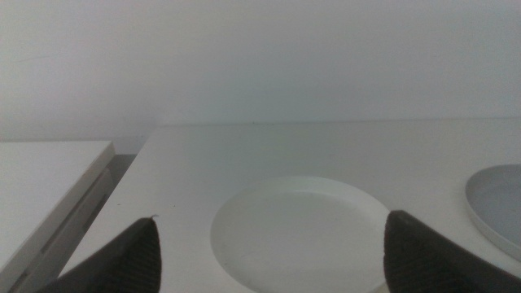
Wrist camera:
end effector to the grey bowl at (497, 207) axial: 24.7 cm.
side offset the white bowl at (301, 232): 3.8 cm to the right.
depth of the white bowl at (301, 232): 37.7 cm.
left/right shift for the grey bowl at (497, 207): 25.5 cm to the right.
